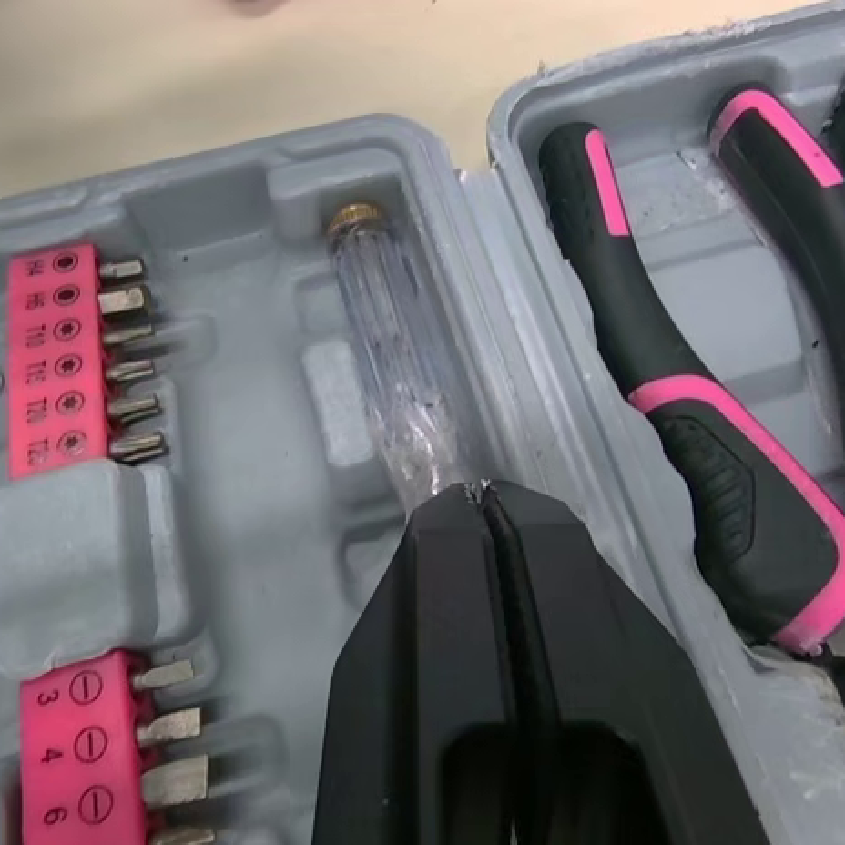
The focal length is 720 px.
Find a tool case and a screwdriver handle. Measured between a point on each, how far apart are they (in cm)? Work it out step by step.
Tool case: pixel (274, 510), depth ~ 11.9 cm
Screwdriver handle: pixel (783, 559), depth ~ 10.2 cm
Offset in the image plane ~ 7.7 cm
Depth offset = 11.9 - 10.2 = 1.7 cm
Distance = sqrt(offset in the image plane**2 + depth offset**2) = sqrt(7.7**2 + 1.7**2) = 7.9 cm
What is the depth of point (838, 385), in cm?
12.2
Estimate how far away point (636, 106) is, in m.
0.15
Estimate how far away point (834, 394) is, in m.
0.12
